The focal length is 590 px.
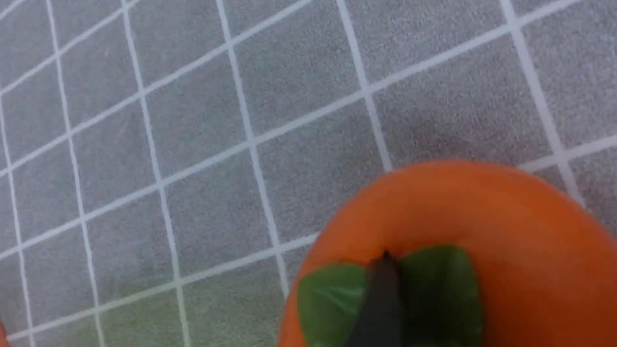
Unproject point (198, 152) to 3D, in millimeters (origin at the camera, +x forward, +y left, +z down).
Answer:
(226, 42, -8)

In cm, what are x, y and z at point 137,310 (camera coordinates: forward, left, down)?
(24.0, 6.8, 5.5)

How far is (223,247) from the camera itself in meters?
0.217

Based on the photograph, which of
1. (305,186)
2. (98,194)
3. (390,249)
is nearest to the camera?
(390,249)

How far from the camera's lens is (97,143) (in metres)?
0.259

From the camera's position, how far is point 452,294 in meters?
0.096

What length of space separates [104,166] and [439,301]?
19.4cm

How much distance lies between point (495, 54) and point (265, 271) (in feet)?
0.342

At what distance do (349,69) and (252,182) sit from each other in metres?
0.054

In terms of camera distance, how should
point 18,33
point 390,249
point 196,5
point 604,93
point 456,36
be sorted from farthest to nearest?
point 18,33 → point 196,5 → point 456,36 → point 604,93 → point 390,249

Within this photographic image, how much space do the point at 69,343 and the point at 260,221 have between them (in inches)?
4.61

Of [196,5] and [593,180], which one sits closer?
[593,180]

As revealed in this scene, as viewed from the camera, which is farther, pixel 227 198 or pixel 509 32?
pixel 227 198

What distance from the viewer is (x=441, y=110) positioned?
0.172 meters

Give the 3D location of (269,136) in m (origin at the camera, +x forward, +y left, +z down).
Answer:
(0.208, 0.014, -0.013)

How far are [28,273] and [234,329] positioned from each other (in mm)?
127

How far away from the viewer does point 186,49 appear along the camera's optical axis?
0.231 meters

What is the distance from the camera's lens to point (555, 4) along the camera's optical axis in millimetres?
156

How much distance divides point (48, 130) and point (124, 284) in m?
0.087

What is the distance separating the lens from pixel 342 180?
19.0cm

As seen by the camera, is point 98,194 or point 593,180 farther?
point 98,194

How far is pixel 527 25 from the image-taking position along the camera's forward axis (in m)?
0.160

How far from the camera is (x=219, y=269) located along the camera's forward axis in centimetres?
21.7
